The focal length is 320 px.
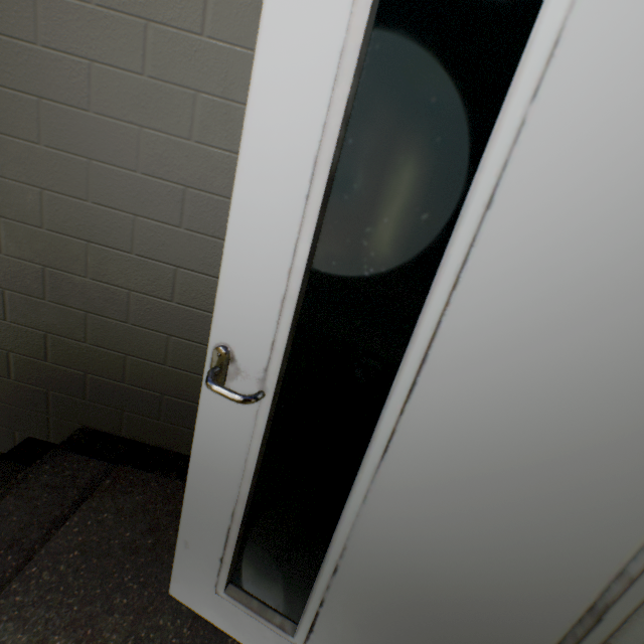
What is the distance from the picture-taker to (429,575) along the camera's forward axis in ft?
2.52

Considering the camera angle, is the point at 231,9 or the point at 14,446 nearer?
the point at 231,9

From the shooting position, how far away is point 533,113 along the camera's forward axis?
19.6 inches

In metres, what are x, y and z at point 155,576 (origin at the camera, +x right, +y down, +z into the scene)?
(-0.62, 0.95, 1.20)

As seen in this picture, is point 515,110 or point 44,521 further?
point 44,521

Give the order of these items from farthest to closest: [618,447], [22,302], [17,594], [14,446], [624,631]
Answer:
[14,446] > [22,302] > [17,594] > [624,631] > [618,447]

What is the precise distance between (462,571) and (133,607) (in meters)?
1.11

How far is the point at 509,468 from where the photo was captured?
2.11 ft

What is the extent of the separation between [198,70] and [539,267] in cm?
130

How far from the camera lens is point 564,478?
0.61 meters

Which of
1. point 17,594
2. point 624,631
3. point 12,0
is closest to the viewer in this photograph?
point 624,631

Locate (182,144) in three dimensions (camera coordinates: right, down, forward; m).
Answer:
(-0.54, -0.69, 1.24)

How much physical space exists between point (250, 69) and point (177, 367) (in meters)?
1.28

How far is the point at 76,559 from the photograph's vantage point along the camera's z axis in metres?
1.18

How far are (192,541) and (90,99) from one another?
163 cm

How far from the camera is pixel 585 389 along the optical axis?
0.56 m

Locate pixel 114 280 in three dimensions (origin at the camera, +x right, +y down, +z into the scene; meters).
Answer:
(-0.93, -0.19, 1.45)

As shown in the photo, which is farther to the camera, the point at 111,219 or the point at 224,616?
the point at 111,219

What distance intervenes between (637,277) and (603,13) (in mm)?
376

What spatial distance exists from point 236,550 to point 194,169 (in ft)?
4.45

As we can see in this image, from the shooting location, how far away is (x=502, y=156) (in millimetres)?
512

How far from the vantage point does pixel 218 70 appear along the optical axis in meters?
1.15

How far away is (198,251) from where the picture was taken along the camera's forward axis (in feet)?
4.50
